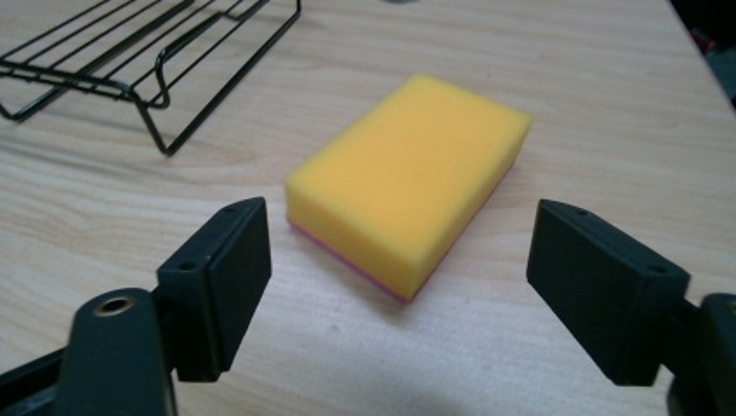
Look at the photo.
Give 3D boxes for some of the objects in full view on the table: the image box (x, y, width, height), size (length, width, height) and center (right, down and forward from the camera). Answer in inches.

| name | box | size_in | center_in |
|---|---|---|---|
| yellow sponge | [285, 75, 246, 227] | [4.2, 2.7, 1.3] | [0.9, -0.6, 7.1] |

